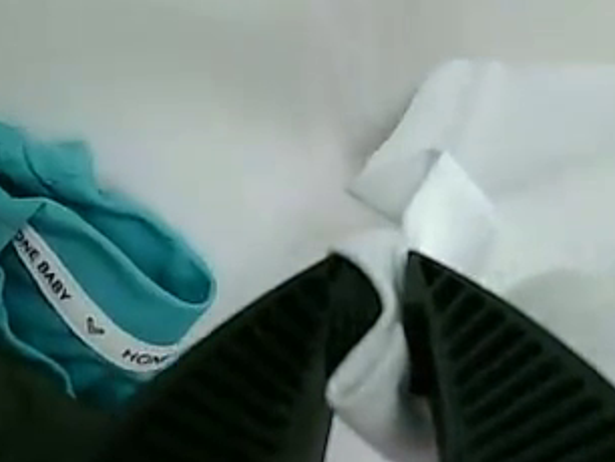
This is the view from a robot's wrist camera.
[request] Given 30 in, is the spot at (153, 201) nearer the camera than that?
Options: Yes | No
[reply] Yes
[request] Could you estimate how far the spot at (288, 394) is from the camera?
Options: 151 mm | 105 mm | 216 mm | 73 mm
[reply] 105 mm
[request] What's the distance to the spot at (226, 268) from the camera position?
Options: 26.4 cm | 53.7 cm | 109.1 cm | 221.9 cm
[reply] 26.4 cm
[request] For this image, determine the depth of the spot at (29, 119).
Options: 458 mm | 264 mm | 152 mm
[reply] 264 mm
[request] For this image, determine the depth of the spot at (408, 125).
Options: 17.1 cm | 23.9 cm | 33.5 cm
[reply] 23.9 cm
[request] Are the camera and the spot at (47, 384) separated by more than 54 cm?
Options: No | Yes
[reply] No
